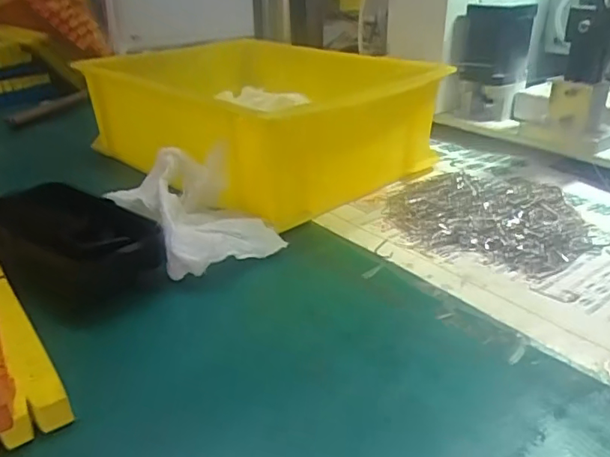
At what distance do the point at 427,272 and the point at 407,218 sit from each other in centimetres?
5.5

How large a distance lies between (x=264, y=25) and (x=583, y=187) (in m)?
0.359

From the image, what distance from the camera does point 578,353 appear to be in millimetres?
218

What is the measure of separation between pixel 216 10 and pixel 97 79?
324mm

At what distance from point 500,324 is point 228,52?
0.368 meters

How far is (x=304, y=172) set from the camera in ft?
1.023

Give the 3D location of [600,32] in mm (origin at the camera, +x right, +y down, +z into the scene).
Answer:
(194, -128, 354)

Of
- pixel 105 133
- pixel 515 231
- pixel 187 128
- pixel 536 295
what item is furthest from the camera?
pixel 105 133

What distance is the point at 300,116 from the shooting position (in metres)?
0.281

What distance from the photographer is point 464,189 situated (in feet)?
1.111

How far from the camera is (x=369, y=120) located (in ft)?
1.062

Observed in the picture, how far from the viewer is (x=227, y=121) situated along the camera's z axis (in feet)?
0.970

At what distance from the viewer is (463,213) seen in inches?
12.35

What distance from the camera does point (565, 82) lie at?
37.8 cm

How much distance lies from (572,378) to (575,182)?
0.705ft

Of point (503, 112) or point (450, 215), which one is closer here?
point (450, 215)

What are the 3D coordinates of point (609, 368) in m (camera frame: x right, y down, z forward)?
(0.119, 0.054, 0.211)

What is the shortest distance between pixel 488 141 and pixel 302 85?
0.176 meters

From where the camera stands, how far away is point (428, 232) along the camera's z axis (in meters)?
0.304

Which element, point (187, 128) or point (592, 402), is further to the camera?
point (187, 128)

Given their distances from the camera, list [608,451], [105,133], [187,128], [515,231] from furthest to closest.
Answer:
1. [105,133]
2. [187,128]
3. [515,231]
4. [608,451]

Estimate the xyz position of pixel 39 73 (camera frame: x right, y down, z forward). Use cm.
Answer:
(-30.9, -18.0, 63.0)

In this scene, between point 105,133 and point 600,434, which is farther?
point 105,133
